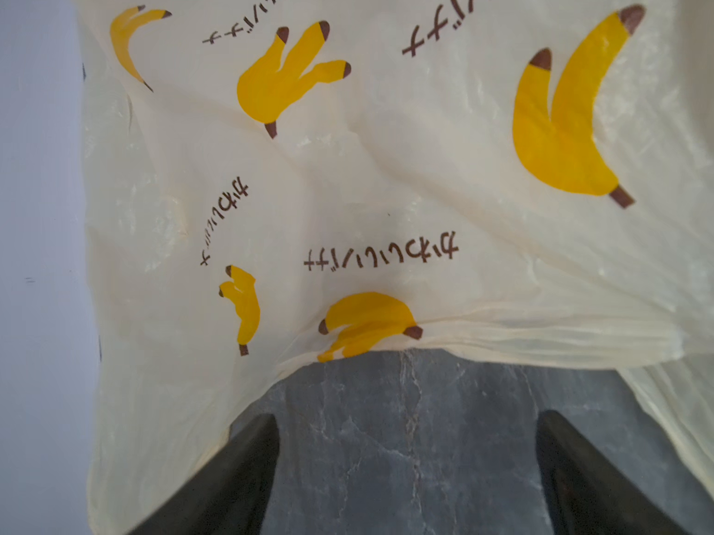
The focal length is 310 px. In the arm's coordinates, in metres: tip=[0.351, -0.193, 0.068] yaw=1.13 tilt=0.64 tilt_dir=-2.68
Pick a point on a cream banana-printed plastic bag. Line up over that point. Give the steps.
Cream banana-printed plastic bag: pixel (521, 171)
Spot straight below the gripper: (458, 364)
Offset right in the image ≈ 0.025 m
Offset up in the image ≈ 0.077 m
Image right, in the arm's axes = (cos(yaw), sin(yaw)) = (cos(1.13), sin(1.13)) = (0.427, 0.904)
Image up, in the arm's axes = (-sin(yaw), cos(yaw)) = (-0.904, 0.427)
Move = offset right × image right + offset up × image up = 0.025 × (0.427, 0.904) + 0.077 × (-0.904, 0.427) = (-0.059, 0.055) m
Target = tip + move = (0.351, -0.193) + (-0.059, 0.055) = (0.292, -0.138) m
Length of the move = √((-0.059)² + 0.055²) = 0.081 m
Lined up before moving (within 0.02 m)? 0.081 ≥ 0.02, so no
